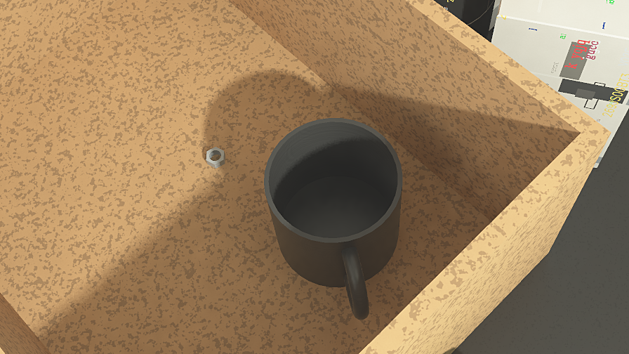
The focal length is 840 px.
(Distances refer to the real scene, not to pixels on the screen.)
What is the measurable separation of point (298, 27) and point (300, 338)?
22.4cm

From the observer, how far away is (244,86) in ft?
2.139

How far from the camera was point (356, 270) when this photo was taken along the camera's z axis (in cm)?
50.4

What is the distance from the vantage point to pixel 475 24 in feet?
1.835

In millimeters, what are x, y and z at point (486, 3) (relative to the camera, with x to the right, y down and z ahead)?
(111, -112, 547)

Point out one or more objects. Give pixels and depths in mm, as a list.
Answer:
- mug (335, 201): 600 mm
- nut (213, 152): 624 mm

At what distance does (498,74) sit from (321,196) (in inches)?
7.49

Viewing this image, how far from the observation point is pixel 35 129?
646mm

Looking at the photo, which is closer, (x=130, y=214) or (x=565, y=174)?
(x=565, y=174)

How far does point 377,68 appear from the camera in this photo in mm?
562

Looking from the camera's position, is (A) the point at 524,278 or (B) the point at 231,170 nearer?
(A) the point at 524,278

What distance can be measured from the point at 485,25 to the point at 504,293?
181mm

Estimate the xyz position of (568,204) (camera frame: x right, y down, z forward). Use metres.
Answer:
(0.147, 0.016, 0.489)

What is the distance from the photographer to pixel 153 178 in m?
0.621

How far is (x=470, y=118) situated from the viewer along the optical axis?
1.672ft

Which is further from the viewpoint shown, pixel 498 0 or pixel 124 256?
pixel 498 0

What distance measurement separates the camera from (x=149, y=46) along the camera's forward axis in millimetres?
674
